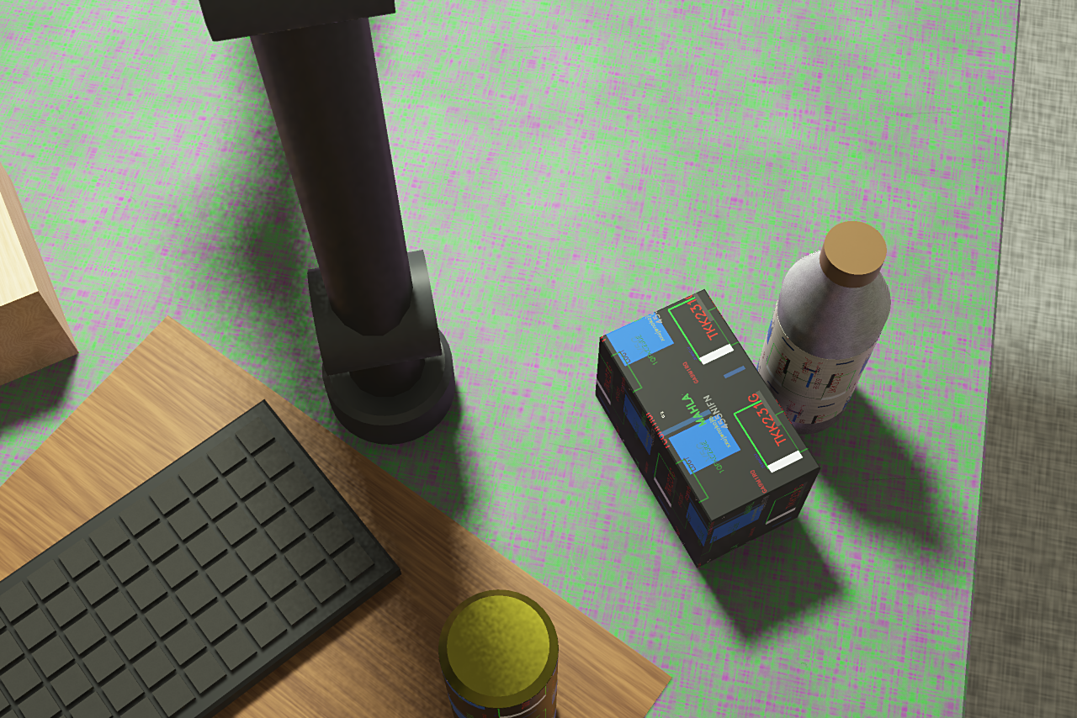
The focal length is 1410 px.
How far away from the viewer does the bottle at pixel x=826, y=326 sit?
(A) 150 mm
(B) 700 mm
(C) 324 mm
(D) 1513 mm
B
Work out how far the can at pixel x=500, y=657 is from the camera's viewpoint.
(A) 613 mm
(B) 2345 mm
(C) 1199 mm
A
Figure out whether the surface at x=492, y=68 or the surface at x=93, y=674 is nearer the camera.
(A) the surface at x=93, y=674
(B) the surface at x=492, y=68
A
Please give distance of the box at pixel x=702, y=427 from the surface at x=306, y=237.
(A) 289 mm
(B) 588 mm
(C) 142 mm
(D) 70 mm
A
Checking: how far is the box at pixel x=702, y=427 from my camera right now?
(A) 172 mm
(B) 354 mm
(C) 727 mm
C
